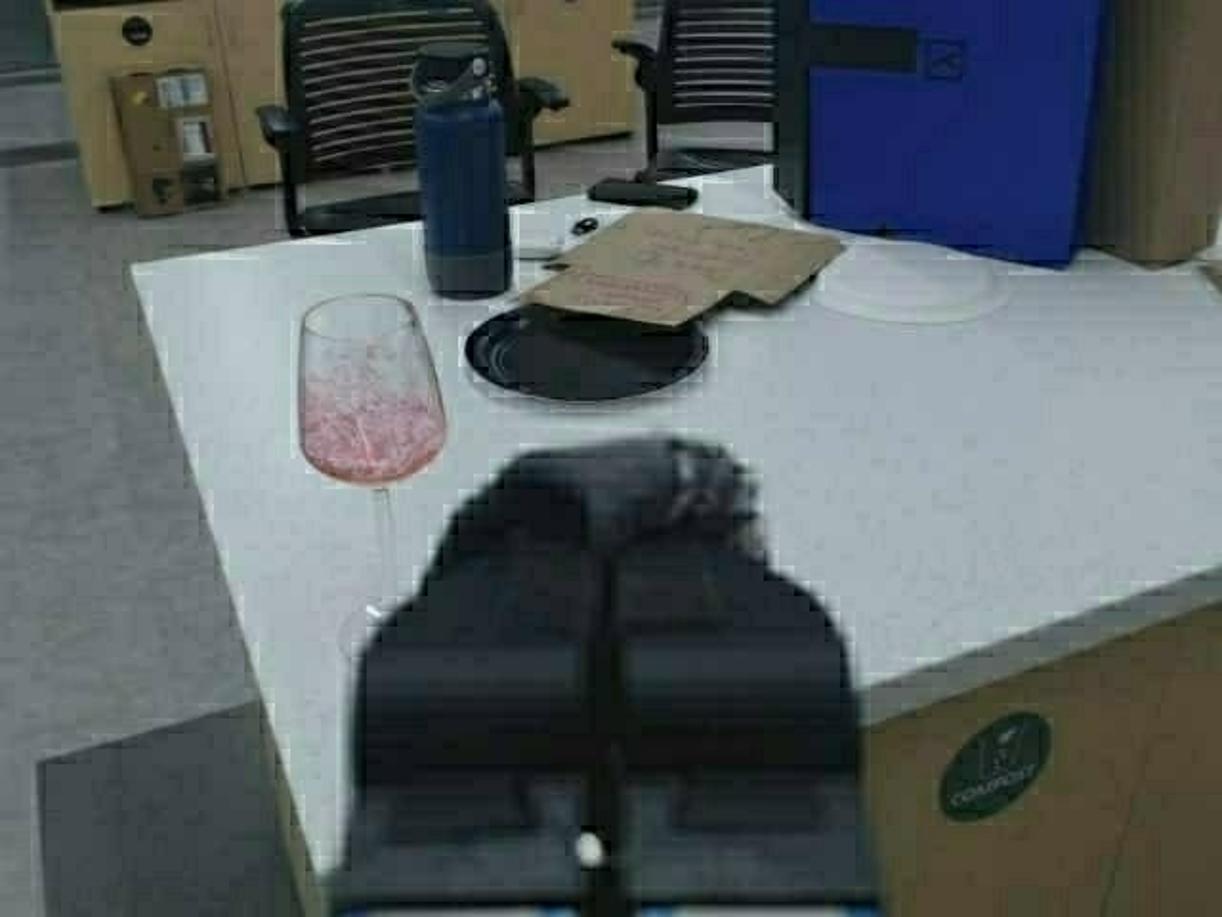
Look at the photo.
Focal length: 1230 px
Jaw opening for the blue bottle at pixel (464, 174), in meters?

0.081 m

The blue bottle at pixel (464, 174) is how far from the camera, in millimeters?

1152 mm

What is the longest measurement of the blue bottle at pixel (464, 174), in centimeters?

23.9 cm

